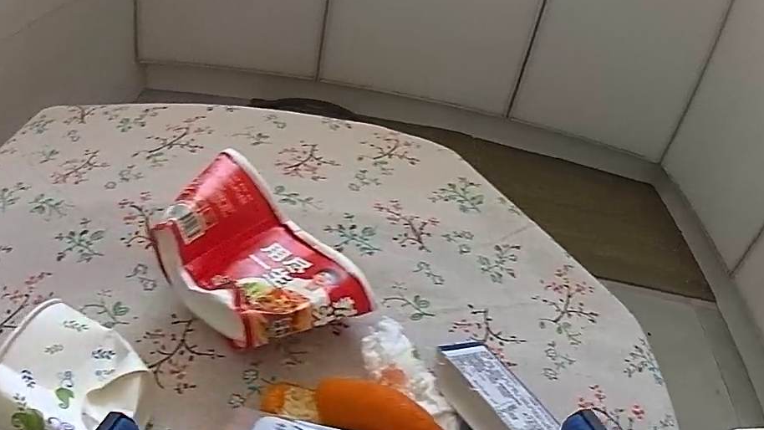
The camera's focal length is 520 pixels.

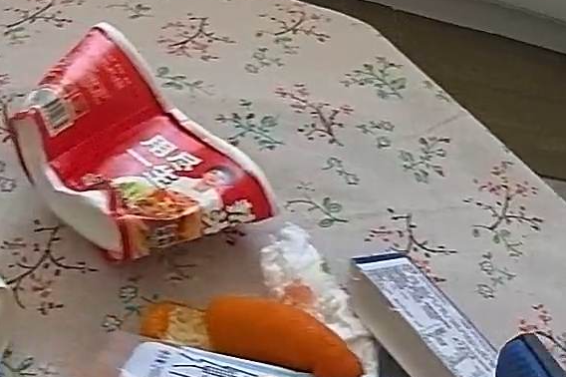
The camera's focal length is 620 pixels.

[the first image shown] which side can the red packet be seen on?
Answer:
left
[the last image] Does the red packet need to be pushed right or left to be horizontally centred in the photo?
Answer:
right
